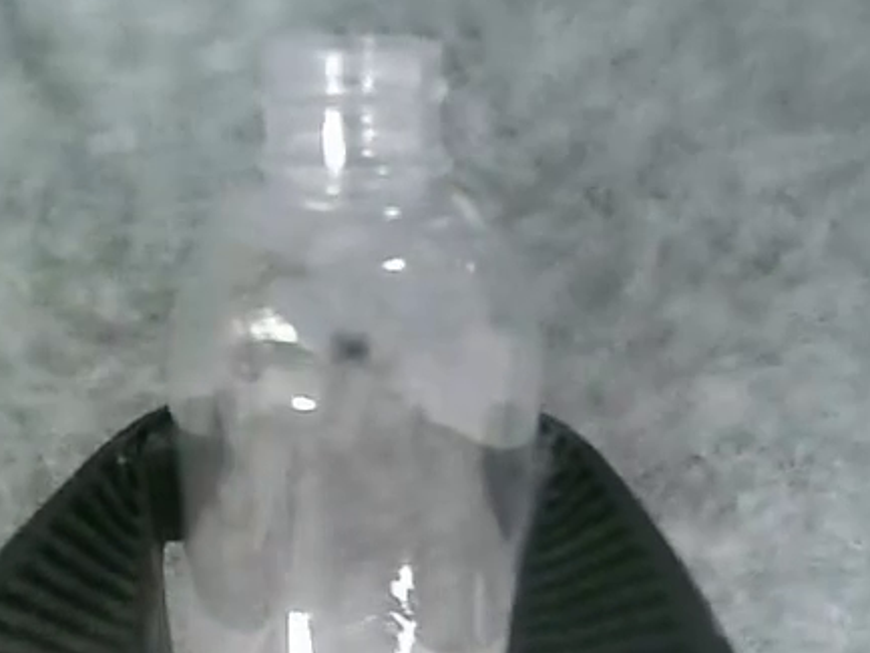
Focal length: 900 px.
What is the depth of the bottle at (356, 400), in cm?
12.0
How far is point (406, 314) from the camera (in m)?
0.11
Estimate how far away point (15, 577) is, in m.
0.09
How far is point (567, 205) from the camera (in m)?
0.12
